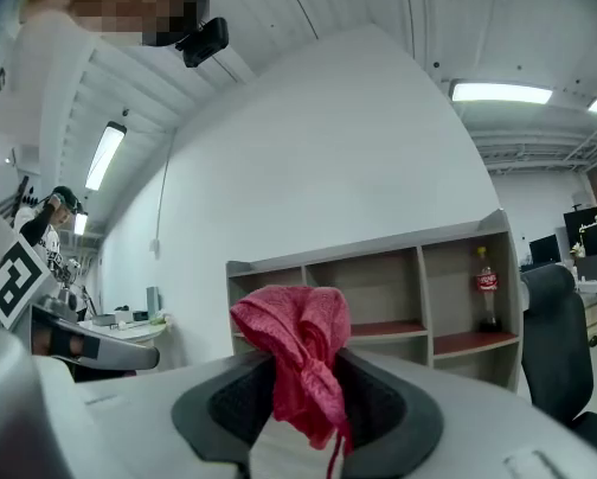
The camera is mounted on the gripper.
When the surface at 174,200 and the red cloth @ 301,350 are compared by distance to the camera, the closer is the red cloth @ 301,350.
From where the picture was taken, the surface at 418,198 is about 0.518 m away.
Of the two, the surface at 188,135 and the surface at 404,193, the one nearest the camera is the surface at 404,193.
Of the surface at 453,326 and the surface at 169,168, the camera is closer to the surface at 453,326.
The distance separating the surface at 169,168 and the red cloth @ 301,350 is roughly 1.886 m.
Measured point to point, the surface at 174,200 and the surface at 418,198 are 1.495 m apart.
